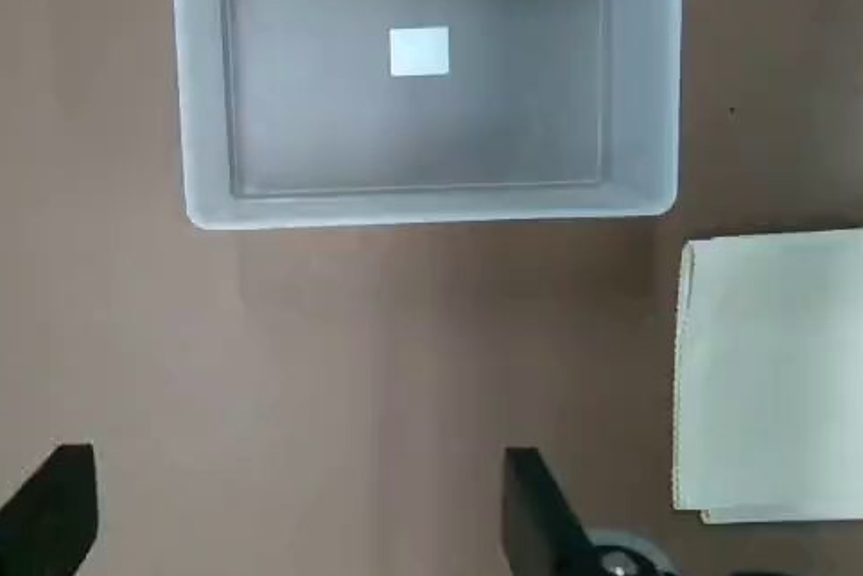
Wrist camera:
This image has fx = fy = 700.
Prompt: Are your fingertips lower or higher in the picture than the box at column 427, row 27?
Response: lower

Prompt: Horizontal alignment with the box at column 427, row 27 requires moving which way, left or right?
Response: right

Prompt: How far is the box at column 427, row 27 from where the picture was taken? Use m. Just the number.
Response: 0.545

